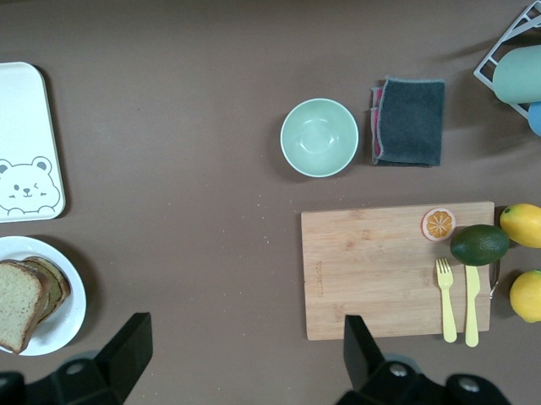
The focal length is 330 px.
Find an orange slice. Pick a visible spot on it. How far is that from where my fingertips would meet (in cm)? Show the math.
Where the fingertips would meet: at (251, 322), depth: about 16.4 cm
Orange slice: at (438, 224), depth: about 55.6 cm
Forward = object depth - fingertip depth = 55.6 - 16.4 = 39.2 cm
Right of the fingertips: about 29.4 cm
Down from the fingertips: about -2.6 cm
Total distance = sqrt(forward^2 + right^2 + down^2) = sqrt(39.2^2 + 29.4^2 + (-2.6)^2) = 49.1 cm
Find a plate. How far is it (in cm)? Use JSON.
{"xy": [55, 332], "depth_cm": 59.8}
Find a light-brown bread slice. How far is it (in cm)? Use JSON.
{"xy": [23, 286], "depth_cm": 54.3}
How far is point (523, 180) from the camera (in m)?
0.558
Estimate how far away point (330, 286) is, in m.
0.580
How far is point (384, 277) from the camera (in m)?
0.575
